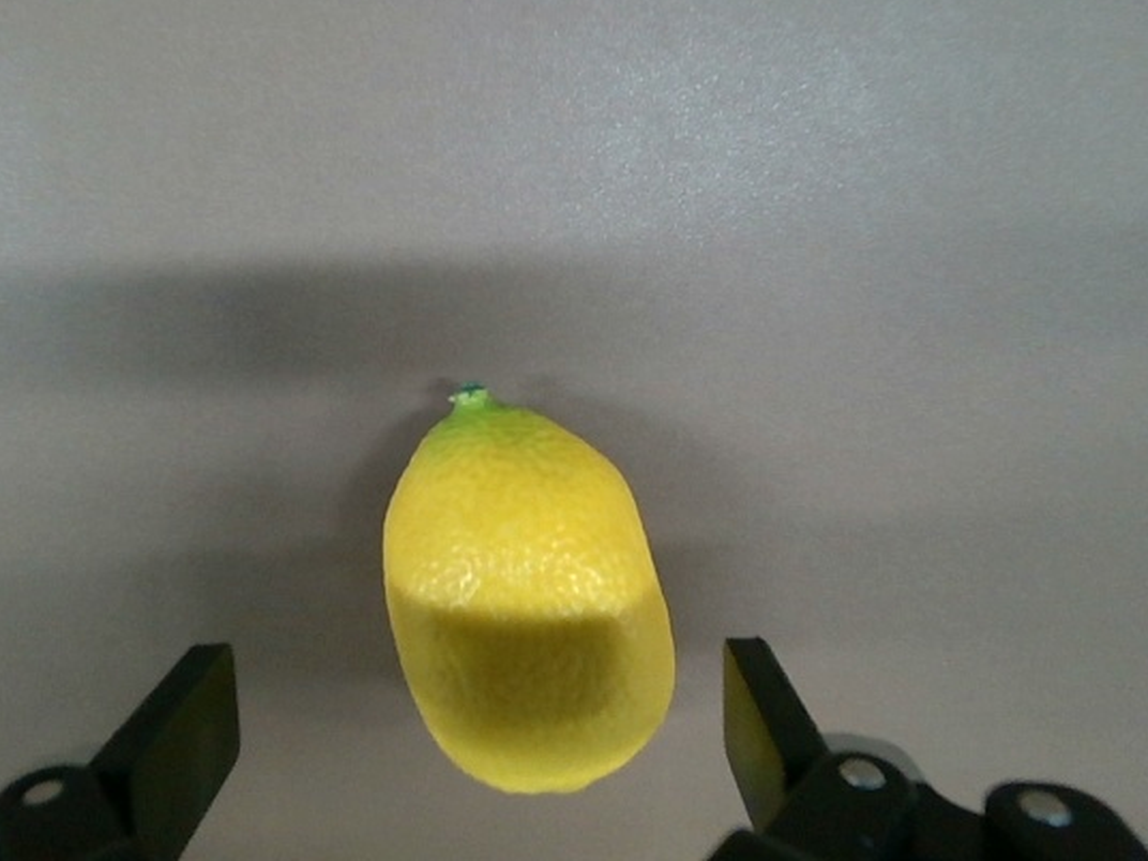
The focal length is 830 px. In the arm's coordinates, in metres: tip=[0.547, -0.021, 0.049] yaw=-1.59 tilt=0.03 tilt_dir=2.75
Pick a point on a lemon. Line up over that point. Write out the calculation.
Lemon: at (527, 592)
Spot straight below the gripper: (481, 652)
Error right in the image ≈ 0.009 m
Error up in the image ≈ 0.013 m
Image right, in the arm's axes = (cos(yaw), sin(yaw)) = (cos(-1.59), sin(-1.59)) = (-0.019, -1.000)
Image up, in the arm's axes = (-sin(yaw), cos(yaw)) = (1.000, -0.019)
Move = error right × image right + error up × image up = 0.009 × (-0.019, -1.000) + 0.013 × (1.000, -0.019) = (0.013, -0.009) m
Goal = tip + move = (0.547, -0.021) + (0.013, -0.009) = (0.560, -0.030) m
Distance to move = √(0.013² + (-0.009)²) = 0.016 m
Lined up before the move (within 0.02 m)? 0.016 < 0.02, so yes
